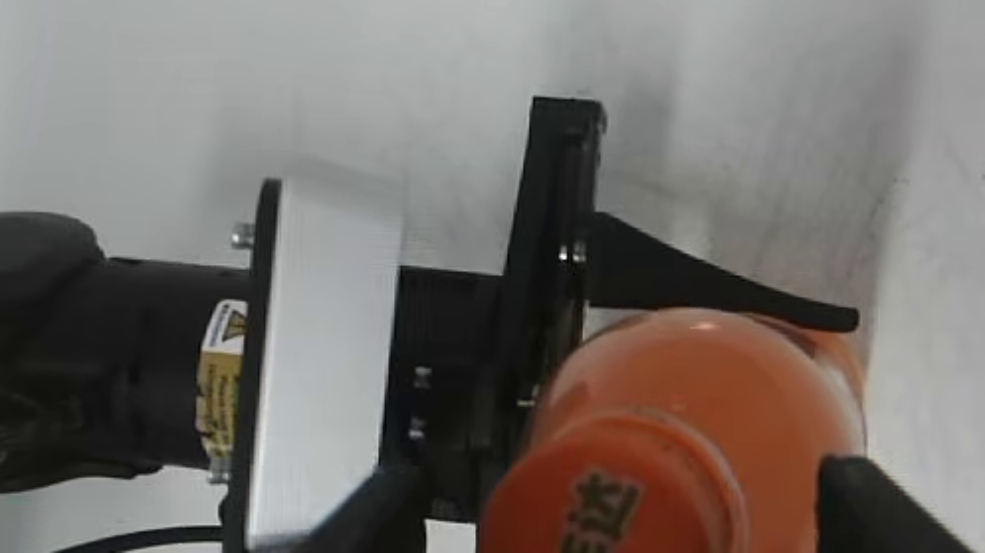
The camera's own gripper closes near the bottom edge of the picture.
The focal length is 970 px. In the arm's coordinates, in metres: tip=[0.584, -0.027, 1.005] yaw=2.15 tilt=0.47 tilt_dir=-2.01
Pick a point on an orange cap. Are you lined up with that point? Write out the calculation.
Orange cap: at (611, 524)
Spot straight below the gripper: (621, 538)
Error right in the picture: about 0.001 m
Error up in the picture: about 0.003 m
Picture right, in the arm's axes = (cos(yaw), sin(yaw)) = (cos(2.15), sin(2.15)) = (-0.547, 0.837)
Picture up, in the arm's axes = (-sin(yaw), cos(yaw)) = (-0.837, -0.547)
Move = error right * picture right + error up * picture up = 0.001 * (-0.547, 0.837) + 0.003 * (-0.837, -0.547) = (-0.003, -0.001) m
Goal = tip + move = (0.584, -0.027) + (-0.003, -0.001) = (0.581, -0.028) m
Length of the move = sqrt((-0.003)^2 + (-0.001)^2) = 0.003 m
Lined up (within 0.02 m)? 0.003 < 0.02, so yes
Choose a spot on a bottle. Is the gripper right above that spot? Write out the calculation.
Bottle: at (651, 520)
Spot straight below the gripper: (621, 538)
Error right in the picture: about 0.004 m
Error up in the picture: about 0.003 m
Picture right, in the arm's axes = (cos(yaw), sin(yaw)) = (cos(2.15), sin(2.15)) = (-0.547, 0.837)
Picture up, in the arm's axes = (-sin(yaw), cos(yaw)) = (-0.837, -0.547)
Move = error right * picture right + error up * picture up = 0.004 * (-0.547, 0.837) + 0.003 * (-0.837, -0.547) = (-0.005, 0.002) m
Goal = tip + move = (0.584, -0.027) + (-0.005, 0.002) = (0.579, -0.025) m
Length of the move = sqrt((-0.005)^2 + 0.002^2) = 0.005 m
Lined up (within 0.02 m)? 0.005 < 0.02, so yes
